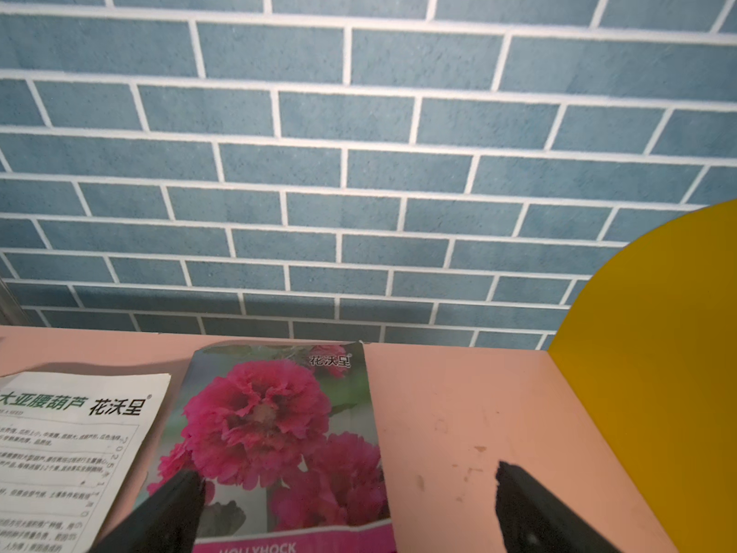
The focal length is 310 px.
Prompt: Can you tell me which is farther away, the spot at pixel x=49, y=364 or the spot at pixel x=603, y=517?
1) the spot at pixel x=49, y=364 2) the spot at pixel x=603, y=517
Response: 1) the spot at pixel x=49, y=364

Prompt: distance from camera to the spot at pixel x=4, y=300?
1) 0.364 meters 2) 0.730 meters
Response: 1) 0.364 meters

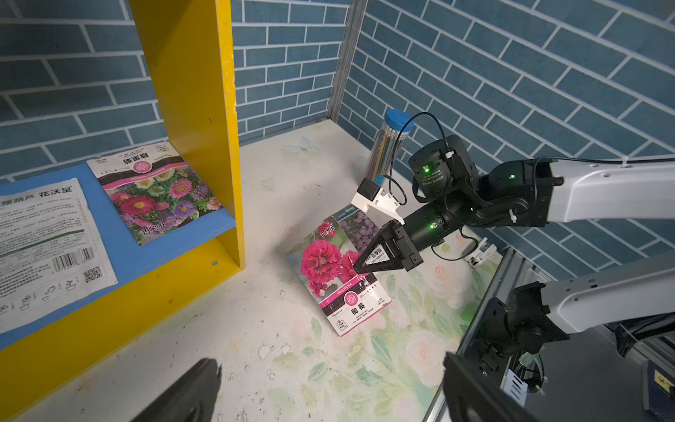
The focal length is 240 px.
Prompt: Can you tell me which is farther away, the spot at pixel x=318, y=133 or the spot at pixel x=411, y=338?
1) the spot at pixel x=411, y=338 2) the spot at pixel x=318, y=133
Response: 2) the spot at pixel x=318, y=133

Prompt: distance from camera to the spot at pixel x=492, y=205?
1) 0.303 meters 2) 0.064 meters 3) 0.662 meters 4) 0.139 meters
Response: 1) 0.303 meters

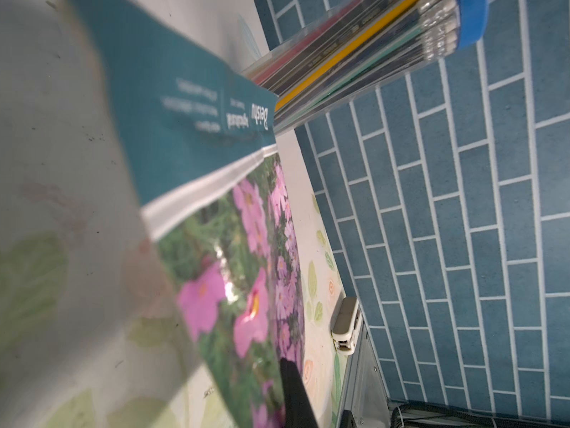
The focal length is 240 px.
Prompt: Can you tell me which is farther away, the spot at pixel x=558, y=250 or the spot at pixel x=36, y=147?
1) the spot at pixel x=36, y=147 2) the spot at pixel x=558, y=250
Response: 2) the spot at pixel x=558, y=250

Prompt: distance from camera to the spot at pixel x=433, y=169?
1) 0.394 meters 2) 0.187 meters 3) 0.831 meters 4) 1.755 meters
Response: 1) 0.394 meters

